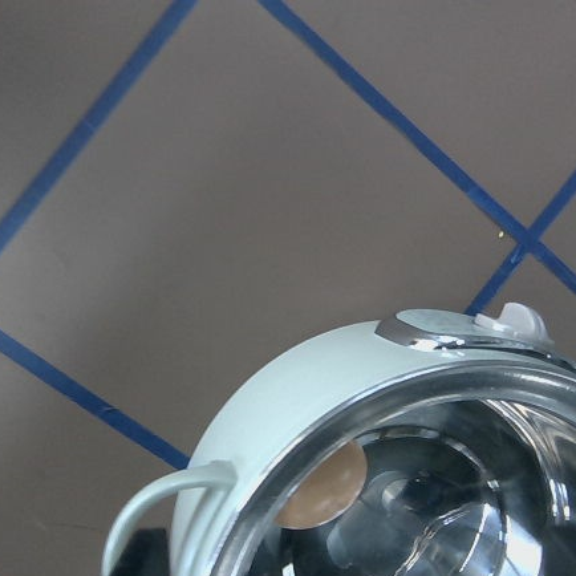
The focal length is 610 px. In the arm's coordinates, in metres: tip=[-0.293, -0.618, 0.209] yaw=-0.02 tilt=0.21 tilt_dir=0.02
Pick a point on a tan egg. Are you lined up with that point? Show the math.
Tan egg: at (328, 491)
Where the gripper would land: (291, 448)
Error right in the picture ~ 0.030 m
Error up in the picture ~ -0.043 m
Picture right, in the arm's axes = (cos(yaw), sin(yaw)) = (cos(-0.02), sin(-0.02)) = (1.000, -0.020)
Picture up, in the arm's axes = (-sin(yaw), cos(yaw)) = (0.020, 1.000)
Move = error right * picture right + error up * picture up = 0.030 * (1.000, -0.020) + (-0.043) * (0.020, 1.000) = (0.029, -0.044) m
New position = tip + move = (-0.293, -0.618) + (0.029, -0.044) = (-0.264, -0.662) m
Distance to move = sqrt(0.029**2 + (-0.044)**2) = 0.053 m
Lined up (within 0.02 m)? 0.053 >= 0.02, so no
